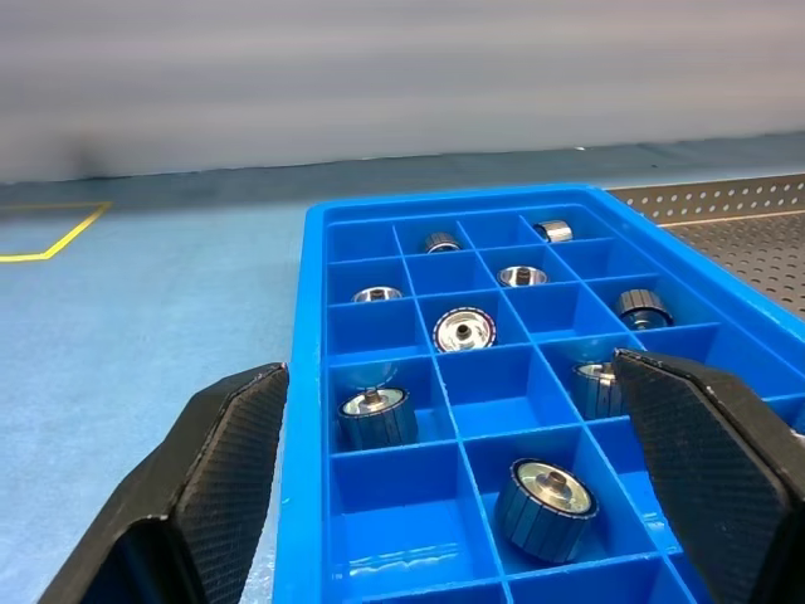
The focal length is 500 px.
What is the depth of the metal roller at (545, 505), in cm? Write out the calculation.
Physical size ≈ 3.3 cm
Endpoints: (523, 550), (564, 469)
Size in pixels = √((564 - 523)² + (550 - 469)²) = 91 px
Distance from the camera = focal length × physical size / size in pixels = 500 × 3.3 / 91 = 18.1 cm
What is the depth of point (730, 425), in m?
0.07
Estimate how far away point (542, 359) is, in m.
0.23
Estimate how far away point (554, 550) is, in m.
0.17
